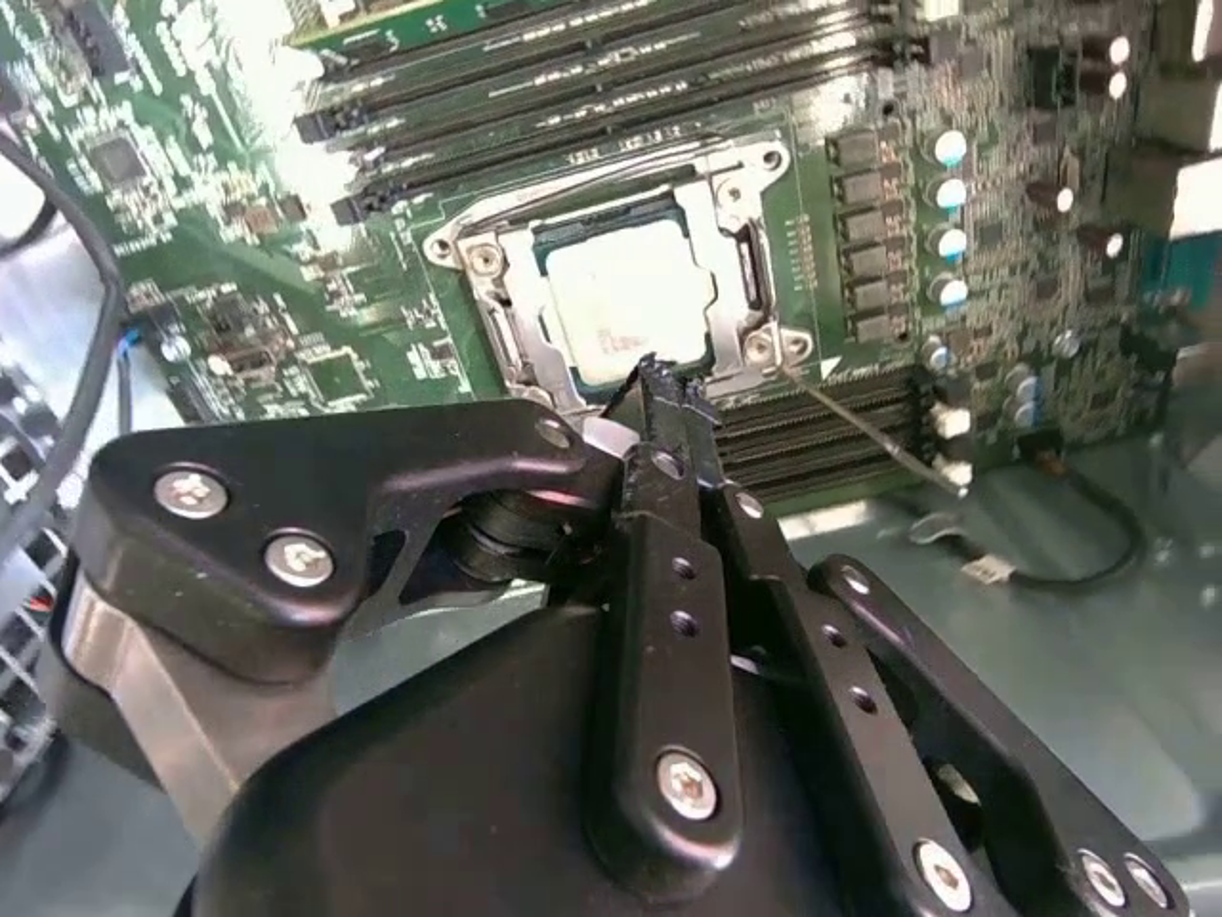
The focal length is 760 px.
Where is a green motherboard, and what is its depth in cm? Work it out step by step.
Position in the image: (367, 205)
Edge pixels: (117, 249), (1140, 249)
Size in pixels = 1140 − 117 = 1023 px
Real size ≈ 29.3 cm
Depth = focal length × real size ÷ size in pixels = 760 × 29.3 ÷ 1023 = 21.8 cm
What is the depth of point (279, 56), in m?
0.187
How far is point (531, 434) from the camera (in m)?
0.109
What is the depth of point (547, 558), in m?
0.111
